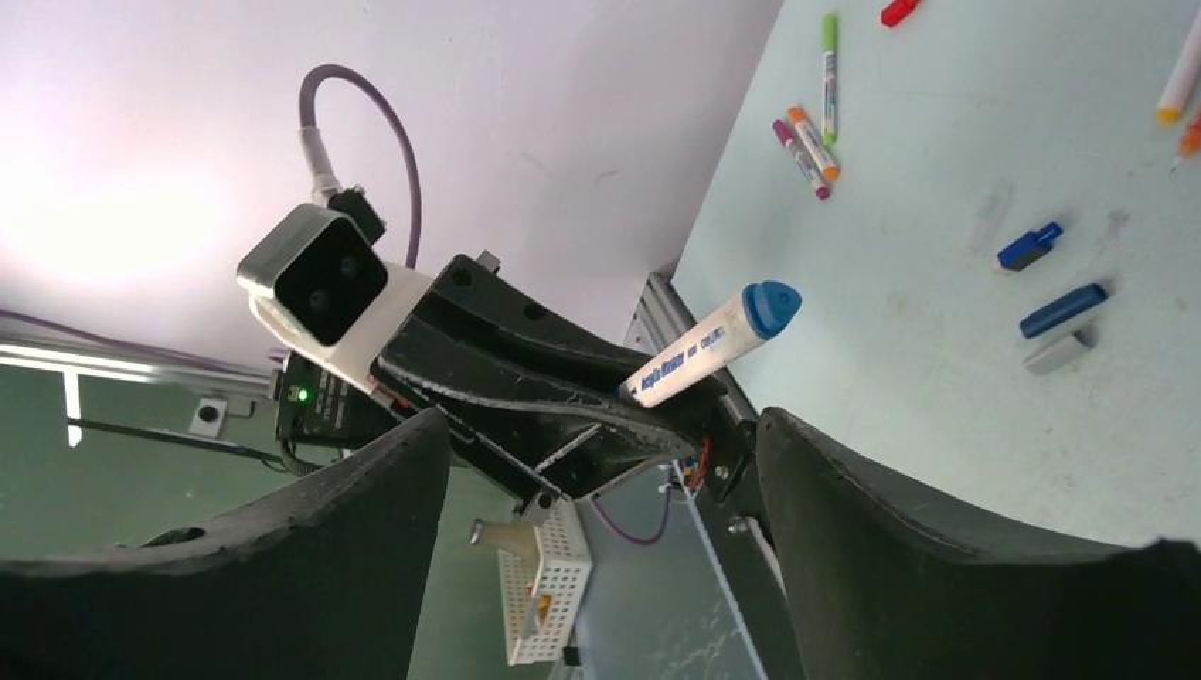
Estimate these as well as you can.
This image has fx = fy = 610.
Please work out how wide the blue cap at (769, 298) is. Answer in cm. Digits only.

1.2

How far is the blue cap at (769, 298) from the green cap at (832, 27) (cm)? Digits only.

57.8

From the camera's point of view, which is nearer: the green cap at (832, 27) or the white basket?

green cap

